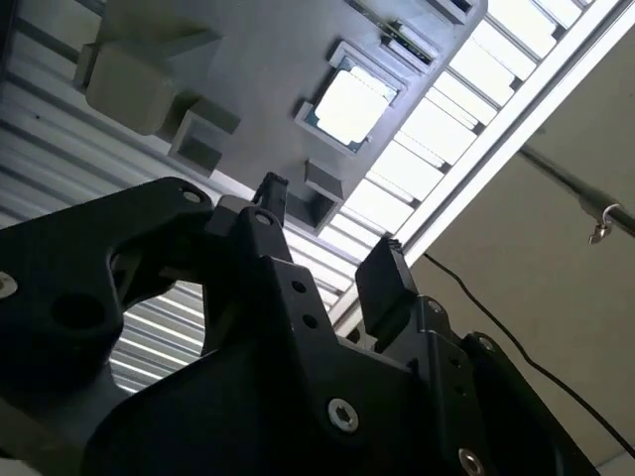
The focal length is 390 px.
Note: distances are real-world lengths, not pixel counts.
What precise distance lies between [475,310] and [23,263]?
1607 mm

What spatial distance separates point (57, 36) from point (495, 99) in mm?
323

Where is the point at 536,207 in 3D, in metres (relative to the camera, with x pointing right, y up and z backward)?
(0.718, 0.097, -1.275)

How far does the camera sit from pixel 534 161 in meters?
0.594

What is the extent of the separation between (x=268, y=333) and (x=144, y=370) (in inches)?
17.45

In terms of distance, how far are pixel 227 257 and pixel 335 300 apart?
0.315 m

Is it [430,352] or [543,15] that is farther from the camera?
[543,15]

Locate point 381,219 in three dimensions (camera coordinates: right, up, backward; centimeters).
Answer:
(5.8, 1.6, -35.4)

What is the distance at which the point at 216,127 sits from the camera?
0.263 m

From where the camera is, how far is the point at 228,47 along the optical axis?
0.894 feet

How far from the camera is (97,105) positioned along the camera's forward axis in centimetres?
15.8

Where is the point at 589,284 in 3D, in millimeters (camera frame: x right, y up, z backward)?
(1014, -174, -1443)

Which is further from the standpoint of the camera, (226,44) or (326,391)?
(226,44)

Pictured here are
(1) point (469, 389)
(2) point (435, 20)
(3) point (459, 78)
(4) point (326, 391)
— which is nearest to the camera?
(4) point (326, 391)

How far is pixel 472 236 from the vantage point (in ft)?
4.374

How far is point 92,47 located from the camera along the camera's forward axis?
240mm

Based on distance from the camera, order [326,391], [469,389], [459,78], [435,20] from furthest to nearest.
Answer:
1. [459,78]
2. [435,20]
3. [469,389]
4. [326,391]

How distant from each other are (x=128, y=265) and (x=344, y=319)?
34.6cm

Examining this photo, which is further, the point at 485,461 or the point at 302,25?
the point at 302,25

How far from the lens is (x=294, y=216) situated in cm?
30.5

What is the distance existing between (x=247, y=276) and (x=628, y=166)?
4.963ft

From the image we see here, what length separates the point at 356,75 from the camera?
0.893ft

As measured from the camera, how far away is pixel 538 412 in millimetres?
92
